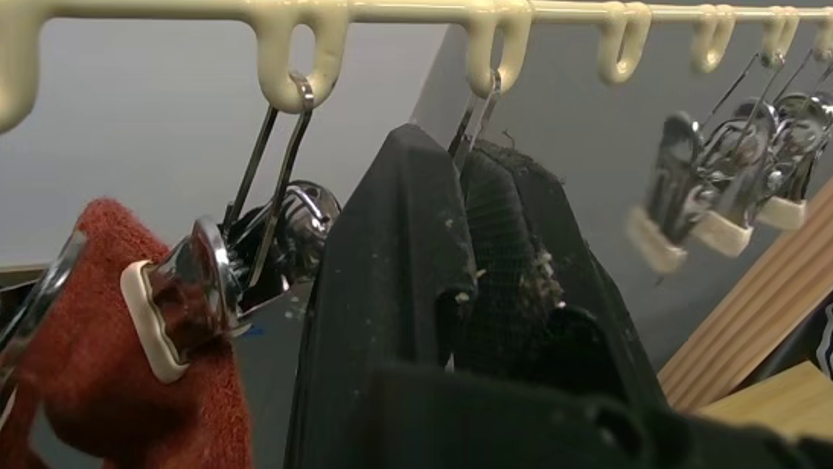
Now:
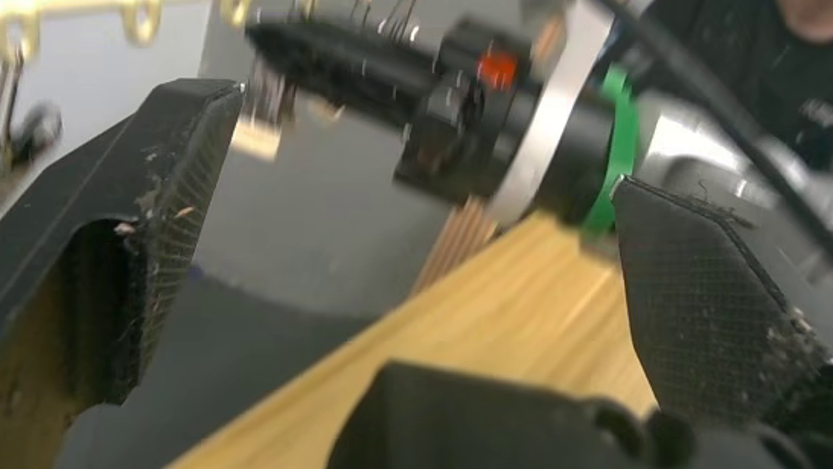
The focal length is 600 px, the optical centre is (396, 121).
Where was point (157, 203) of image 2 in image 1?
on the gripper
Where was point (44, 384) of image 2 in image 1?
on the gripper
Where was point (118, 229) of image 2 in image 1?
on the gripper
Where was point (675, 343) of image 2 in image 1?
on the gripper
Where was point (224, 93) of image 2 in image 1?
on the gripper
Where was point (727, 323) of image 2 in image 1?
on the gripper
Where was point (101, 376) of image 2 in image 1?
on the gripper
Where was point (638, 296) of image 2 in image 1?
on the gripper
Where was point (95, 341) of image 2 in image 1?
on the gripper
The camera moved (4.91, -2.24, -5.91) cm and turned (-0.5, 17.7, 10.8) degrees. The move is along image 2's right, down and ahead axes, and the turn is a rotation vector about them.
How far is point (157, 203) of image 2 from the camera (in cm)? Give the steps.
In image 1: it moves with the camera, so can't triangulate
Depth by eye: about 6.5 cm
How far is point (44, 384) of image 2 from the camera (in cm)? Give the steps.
In image 1: it moves with the camera, so can't triangulate
Depth by eye: about 6.2 cm
